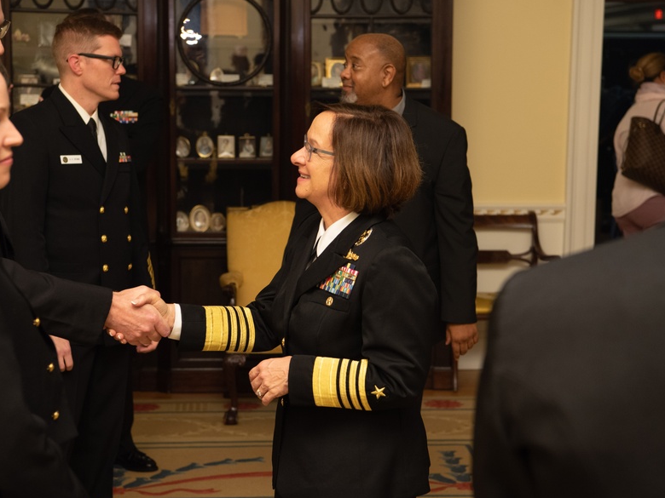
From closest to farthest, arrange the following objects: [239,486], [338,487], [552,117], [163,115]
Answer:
[338,487], [239,486], [163,115], [552,117]

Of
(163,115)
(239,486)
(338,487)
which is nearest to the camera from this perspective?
(338,487)

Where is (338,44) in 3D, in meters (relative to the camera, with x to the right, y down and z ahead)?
(0.03, -1.24, 5.67)

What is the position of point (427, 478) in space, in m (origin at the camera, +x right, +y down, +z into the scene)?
(0.24, 0.59, 2.38)

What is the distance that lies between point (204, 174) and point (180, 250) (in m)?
0.51

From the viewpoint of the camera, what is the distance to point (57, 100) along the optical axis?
11.8 ft

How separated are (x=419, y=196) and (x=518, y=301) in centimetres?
265

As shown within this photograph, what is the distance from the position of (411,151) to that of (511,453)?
1433mm

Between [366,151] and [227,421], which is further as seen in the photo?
[227,421]

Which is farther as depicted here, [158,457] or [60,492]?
[158,457]

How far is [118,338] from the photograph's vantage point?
2547 mm

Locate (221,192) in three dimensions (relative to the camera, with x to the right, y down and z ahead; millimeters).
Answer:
(-702, -355, 5892)

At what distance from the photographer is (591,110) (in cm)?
601

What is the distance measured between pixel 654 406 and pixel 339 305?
4.44 ft

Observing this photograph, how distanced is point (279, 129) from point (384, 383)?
3.67m

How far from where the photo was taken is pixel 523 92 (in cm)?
599

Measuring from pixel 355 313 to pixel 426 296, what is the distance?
0.18 m

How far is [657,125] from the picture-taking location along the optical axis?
531 cm

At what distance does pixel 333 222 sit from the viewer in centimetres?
245

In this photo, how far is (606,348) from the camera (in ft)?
3.27

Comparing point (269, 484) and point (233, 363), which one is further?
point (233, 363)

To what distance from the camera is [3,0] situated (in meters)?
5.32

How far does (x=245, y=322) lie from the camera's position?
2617 mm
